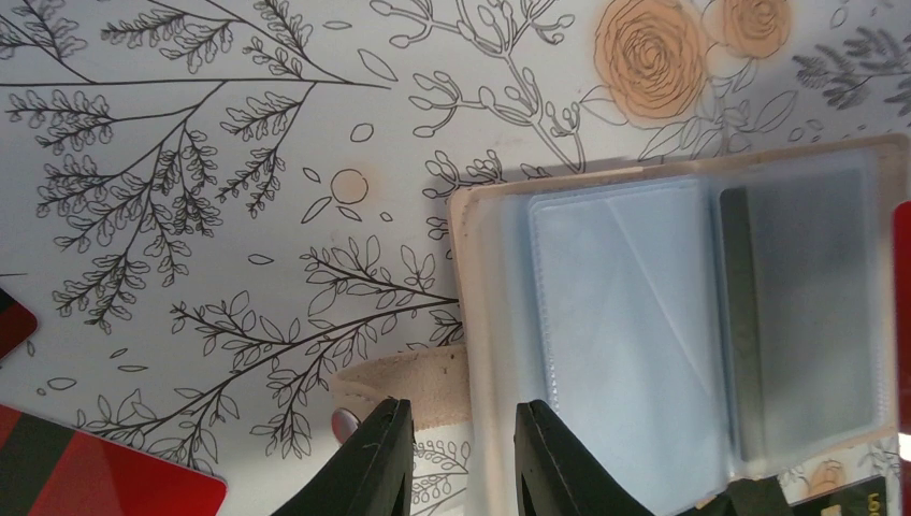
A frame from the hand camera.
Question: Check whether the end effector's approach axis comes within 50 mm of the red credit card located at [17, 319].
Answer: nope

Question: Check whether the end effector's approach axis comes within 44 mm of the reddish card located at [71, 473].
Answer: nope

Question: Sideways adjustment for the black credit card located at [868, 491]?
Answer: 149 mm to the right or so.

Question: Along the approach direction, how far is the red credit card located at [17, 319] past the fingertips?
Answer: 12 mm ahead.

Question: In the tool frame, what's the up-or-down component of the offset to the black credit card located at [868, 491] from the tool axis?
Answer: Looks like 79 mm down.

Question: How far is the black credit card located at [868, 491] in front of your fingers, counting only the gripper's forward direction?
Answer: Something like 48 mm.

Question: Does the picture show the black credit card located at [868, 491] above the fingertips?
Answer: Nope.

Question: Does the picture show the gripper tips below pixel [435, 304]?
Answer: Yep.

